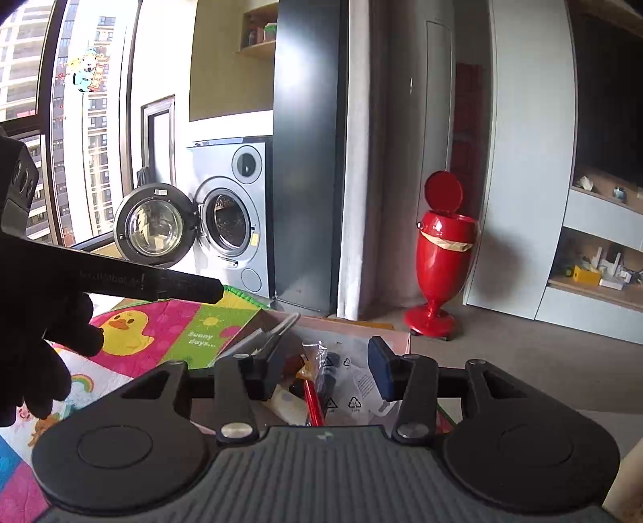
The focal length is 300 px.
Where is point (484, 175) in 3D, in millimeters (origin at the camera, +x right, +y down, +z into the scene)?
(850, -517, 1391)

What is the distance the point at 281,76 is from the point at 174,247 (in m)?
1.085

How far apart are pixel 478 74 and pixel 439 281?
1208 mm

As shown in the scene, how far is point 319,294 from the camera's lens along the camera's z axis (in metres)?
1.446

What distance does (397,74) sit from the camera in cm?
110.8

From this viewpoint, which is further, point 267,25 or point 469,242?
point 267,25

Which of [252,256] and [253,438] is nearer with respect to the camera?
[253,438]

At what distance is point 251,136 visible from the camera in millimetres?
1296

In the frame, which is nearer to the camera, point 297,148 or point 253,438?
point 253,438

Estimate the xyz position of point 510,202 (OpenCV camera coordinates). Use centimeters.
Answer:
(92.5, -34.7, 126.7)

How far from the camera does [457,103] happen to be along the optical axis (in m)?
1.375

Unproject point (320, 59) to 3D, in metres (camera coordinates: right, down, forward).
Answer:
(-0.022, -0.869, 1.005)

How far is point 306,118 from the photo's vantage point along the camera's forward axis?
113.7cm

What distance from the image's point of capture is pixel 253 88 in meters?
1.746

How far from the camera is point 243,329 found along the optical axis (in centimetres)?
34.7

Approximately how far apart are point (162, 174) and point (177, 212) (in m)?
0.500

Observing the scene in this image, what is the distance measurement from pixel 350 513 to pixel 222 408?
42mm

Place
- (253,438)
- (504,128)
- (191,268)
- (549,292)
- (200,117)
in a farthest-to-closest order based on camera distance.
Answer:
1. (191,268)
2. (200,117)
3. (549,292)
4. (504,128)
5. (253,438)

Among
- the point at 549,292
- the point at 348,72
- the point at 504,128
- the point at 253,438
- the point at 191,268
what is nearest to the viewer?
the point at 253,438

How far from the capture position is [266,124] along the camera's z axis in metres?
1.241

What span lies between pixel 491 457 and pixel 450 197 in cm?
135.8

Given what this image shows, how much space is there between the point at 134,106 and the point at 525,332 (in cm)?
295.3

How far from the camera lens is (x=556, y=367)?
1056mm
